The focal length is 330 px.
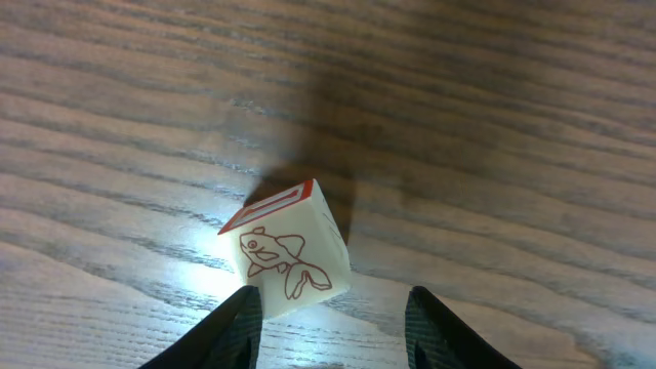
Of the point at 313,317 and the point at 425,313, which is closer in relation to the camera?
the point at 425,313

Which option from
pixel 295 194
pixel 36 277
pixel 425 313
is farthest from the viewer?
pixel 36 277

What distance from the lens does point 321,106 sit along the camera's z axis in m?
0.115

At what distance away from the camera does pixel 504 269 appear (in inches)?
5.02

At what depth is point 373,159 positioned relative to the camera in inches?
4.66

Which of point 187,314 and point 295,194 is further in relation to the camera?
point 187,314

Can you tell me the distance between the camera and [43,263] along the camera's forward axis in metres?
0.124

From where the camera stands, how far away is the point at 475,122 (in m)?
0.116

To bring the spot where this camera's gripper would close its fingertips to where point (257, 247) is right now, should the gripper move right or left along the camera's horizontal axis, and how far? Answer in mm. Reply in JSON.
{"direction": "left", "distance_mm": 19}

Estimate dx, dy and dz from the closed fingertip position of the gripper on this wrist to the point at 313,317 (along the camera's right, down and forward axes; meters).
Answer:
(-0.006, 0.018, 0.035)

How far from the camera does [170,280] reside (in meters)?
0.126

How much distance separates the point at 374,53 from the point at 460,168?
0.165 feet

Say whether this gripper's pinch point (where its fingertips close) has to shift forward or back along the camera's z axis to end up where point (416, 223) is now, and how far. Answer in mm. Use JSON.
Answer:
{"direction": "forward", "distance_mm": 28}

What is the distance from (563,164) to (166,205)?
0.475 ft

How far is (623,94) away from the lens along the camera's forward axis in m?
0.115

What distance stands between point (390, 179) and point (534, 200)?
55 mm

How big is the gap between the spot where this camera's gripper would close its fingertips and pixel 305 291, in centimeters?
0.7

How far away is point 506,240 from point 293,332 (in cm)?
9.0

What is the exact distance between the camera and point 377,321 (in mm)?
131

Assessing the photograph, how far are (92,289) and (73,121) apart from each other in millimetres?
64

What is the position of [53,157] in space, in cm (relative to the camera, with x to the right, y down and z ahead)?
(-9.8, -1.0, 11.7)

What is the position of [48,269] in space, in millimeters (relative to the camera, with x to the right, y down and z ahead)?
(-107, 32, 125)

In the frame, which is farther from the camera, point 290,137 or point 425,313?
point 290,137

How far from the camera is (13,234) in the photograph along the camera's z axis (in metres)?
0.122

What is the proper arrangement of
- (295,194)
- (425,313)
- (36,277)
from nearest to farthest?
1. (425,313)
2. (295,194)
3. (36,277)

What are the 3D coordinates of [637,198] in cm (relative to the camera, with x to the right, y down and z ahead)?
(11.4, 0.5, 12.3)

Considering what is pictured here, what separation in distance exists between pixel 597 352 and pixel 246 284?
145mm
